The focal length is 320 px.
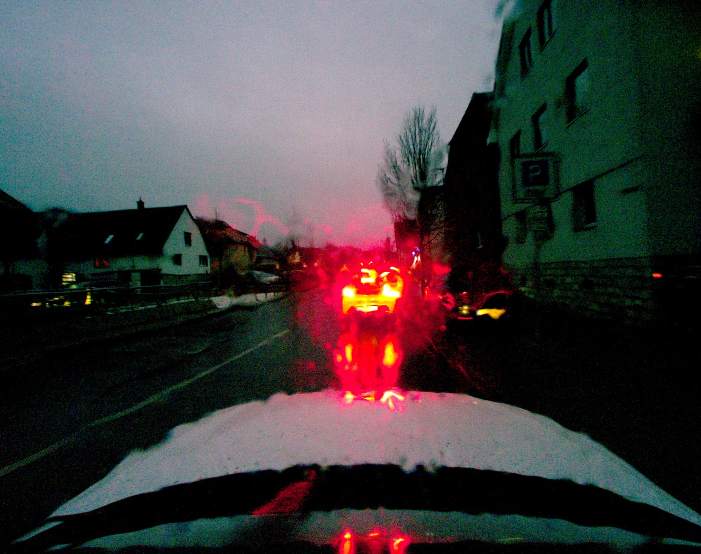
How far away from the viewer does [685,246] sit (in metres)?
5.91

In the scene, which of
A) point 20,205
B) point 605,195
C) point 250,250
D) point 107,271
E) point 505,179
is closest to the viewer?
point 505,179

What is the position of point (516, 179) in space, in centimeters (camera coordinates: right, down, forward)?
(314, -181, 598)

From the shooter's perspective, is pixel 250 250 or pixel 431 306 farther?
pixel 250 250

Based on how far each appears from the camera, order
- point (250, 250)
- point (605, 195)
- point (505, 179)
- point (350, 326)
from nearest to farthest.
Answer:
1. point (505, 179)
2. point (605, 195)
3. point (350, 326)
4. point (250, 250)

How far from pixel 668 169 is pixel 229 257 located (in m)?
52.6

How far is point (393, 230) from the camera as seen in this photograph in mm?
14857

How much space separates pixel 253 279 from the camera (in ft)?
77.2

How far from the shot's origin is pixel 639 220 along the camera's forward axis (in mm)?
6193

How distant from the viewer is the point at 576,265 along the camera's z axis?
8.41 meters

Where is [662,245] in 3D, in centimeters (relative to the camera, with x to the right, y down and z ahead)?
(596, -58, 596)

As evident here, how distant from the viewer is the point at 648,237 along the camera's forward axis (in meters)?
6.00

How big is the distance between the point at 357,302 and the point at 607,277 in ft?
20.3

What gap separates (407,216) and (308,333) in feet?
23.8

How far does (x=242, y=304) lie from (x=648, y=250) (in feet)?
50.0

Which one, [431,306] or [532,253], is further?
[532,253]

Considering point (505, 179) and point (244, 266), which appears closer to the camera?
point (505, 179)

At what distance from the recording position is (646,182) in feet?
19.7

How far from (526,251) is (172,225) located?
34896 millimetres

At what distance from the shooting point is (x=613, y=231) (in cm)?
694

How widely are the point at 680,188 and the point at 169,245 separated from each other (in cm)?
3765

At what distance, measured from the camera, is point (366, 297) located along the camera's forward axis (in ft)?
31.3

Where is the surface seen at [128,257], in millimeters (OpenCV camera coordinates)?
(-22400, -1947, 33320)
